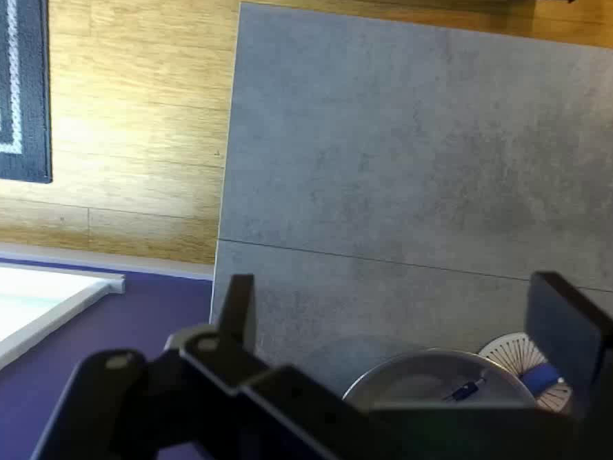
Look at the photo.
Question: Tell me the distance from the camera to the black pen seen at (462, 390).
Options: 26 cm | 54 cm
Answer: 54 cm

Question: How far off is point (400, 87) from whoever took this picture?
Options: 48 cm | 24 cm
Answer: 48 cm

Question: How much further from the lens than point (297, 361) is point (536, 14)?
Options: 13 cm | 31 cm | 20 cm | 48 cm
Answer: 48 cm

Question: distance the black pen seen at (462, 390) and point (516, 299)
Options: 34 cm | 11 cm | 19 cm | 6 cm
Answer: 11 cm

